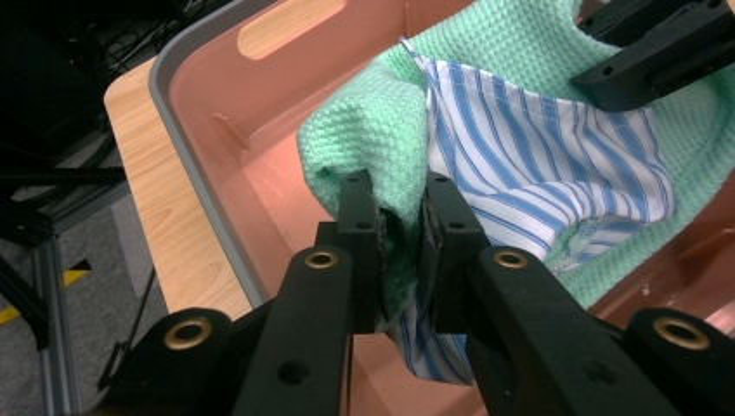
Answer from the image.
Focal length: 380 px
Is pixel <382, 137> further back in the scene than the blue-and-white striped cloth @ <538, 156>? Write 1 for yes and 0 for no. 0
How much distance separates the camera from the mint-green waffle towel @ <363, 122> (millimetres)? 98 millimetres
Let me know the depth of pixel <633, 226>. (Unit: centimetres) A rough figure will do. 14 centimetres
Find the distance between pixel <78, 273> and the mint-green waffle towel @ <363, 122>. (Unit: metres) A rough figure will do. 1.41 metres
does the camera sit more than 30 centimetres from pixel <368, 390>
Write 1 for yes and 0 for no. 0
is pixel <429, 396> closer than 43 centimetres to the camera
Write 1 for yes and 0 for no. 1
